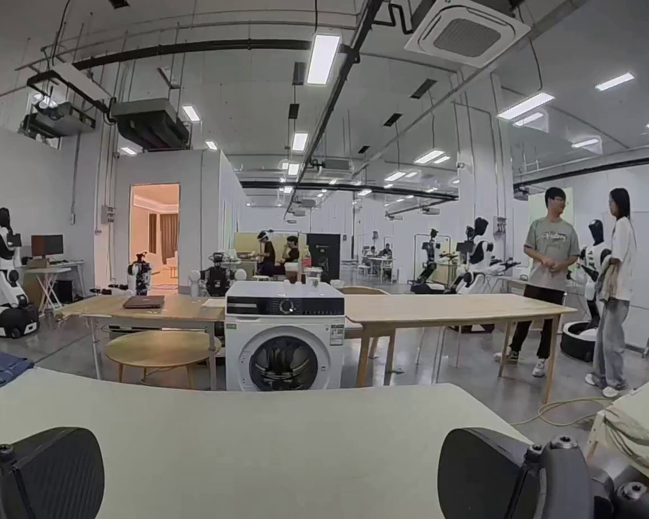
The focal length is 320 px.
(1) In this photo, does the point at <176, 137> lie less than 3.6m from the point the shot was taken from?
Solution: No
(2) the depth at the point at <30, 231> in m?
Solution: 3.73
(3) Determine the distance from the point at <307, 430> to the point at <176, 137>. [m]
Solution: 6.05
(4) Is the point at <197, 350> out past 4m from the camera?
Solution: No
